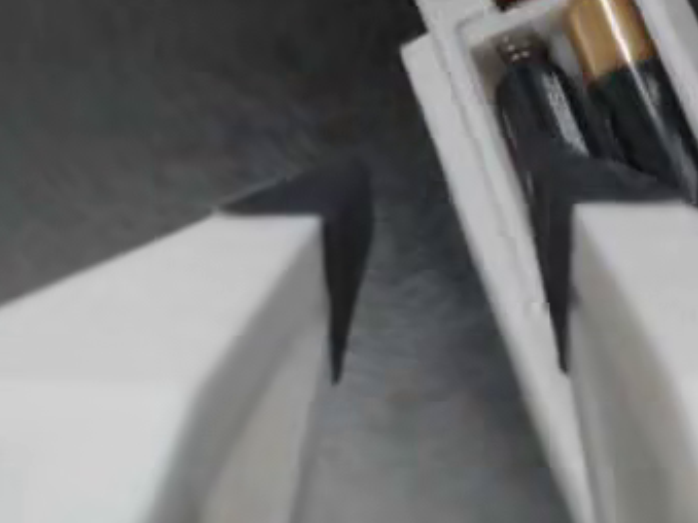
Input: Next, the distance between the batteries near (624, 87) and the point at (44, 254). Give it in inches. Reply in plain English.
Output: From the batteries near (624, 87) to the point at (44, 254) it is 5.3 in.
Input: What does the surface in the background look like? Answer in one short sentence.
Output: It is a dark grey surface.
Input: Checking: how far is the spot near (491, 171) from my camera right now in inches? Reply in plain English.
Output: As far as I can tell, the spot near (491, 171) is 9.0 in from the camera.
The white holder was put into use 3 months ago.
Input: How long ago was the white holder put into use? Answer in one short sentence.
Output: It was put into use 3 months ago.
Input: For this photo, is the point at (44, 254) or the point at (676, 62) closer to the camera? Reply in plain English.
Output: Of the point at (44, 254) and the point at (676, 62), the one in front from the camera's view is the point at (676, 62).
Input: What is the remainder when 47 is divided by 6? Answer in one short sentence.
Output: The remainder is 5.
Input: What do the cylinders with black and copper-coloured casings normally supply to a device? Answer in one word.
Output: Power
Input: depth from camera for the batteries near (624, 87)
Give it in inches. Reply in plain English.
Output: The camera sees the batteries near (624, 87) at a depth of 8.7 in.
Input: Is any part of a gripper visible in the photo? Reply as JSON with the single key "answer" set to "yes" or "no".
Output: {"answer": "yes"}
